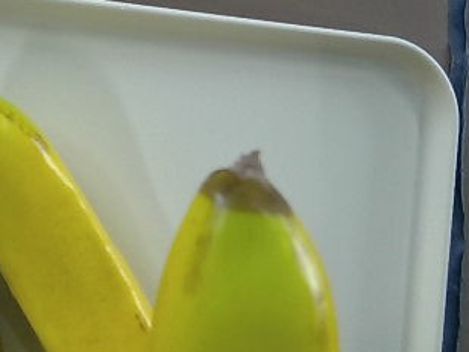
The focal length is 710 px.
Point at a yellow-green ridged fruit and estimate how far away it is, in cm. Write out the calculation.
Location: (245, 334)
Edges: (158, 293), (330, 293)
Size in the image = 330 − 158 = 172 px
Physical size ≈ 3.2 cm
Distance from the camera = focal length × physical size / size in the image = 710 × 3.2 / 172 = 13.2 cm
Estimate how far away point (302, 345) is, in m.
0.122
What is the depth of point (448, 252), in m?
0.293
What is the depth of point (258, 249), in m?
0.126
